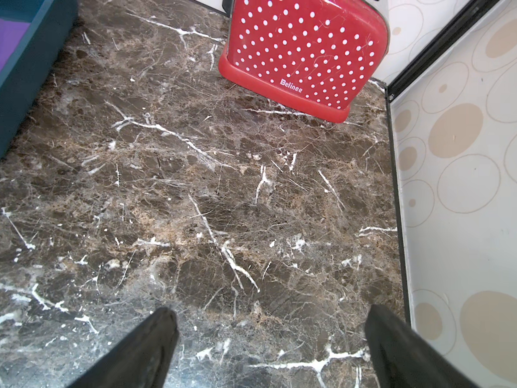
How far forward of the tool tip is the red polka-dot toaster, along the tool axis?
0.343 m.
how much do we translate the arm in the plane at right angles to the fingers to target the red polka-dot toaster
0.051 m to the right, then 0.123 m up.
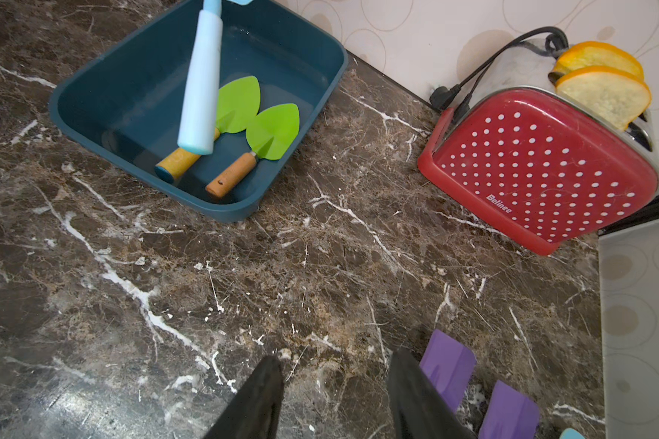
How far forward of the tool tip is the purple shovel located at (x=510, y=422), along the tool axis?
0.116 m.
how much do we translate the arm in the plane at right angles to the fingers to target the purple shovel located at (x=510, y=422)
0.217 m to the right, then 0.262 m down.
